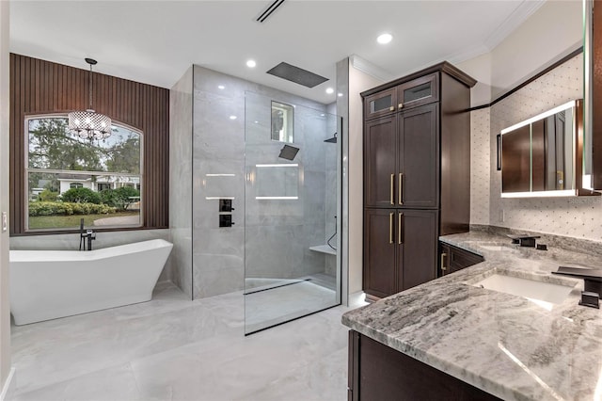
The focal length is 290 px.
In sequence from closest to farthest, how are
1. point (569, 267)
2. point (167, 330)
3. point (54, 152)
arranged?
point (569, 267) → point (167, 330) → point (54, 152)

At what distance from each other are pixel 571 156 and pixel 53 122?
526cm

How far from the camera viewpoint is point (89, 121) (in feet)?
11.4

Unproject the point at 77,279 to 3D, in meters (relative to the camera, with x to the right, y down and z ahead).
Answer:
(-2.37, 0.83, 3.10)

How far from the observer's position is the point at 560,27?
2186 mm

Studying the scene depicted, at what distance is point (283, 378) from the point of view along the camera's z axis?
207 centimetres

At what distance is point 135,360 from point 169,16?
2.98m

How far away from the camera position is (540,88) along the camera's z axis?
2.39 meters

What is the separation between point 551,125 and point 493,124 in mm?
870

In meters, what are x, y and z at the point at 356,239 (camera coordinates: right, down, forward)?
(0.67, 0.47, 3.55)

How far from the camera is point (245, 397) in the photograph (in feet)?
6.18

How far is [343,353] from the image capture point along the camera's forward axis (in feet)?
7.96

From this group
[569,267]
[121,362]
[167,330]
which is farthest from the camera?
[167,330]

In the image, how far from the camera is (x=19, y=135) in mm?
3418

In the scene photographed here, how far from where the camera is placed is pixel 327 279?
3.78 metres

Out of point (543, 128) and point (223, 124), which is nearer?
point (543, 128)

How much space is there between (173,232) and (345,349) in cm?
298

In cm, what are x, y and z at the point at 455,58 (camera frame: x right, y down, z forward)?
(176, -161, 332)

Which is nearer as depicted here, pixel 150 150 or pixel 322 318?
pixel 322 318

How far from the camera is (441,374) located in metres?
0.70

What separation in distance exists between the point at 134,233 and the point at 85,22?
2.55 m

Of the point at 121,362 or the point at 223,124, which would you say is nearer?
the point at 121,362

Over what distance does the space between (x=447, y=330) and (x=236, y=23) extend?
3.03m
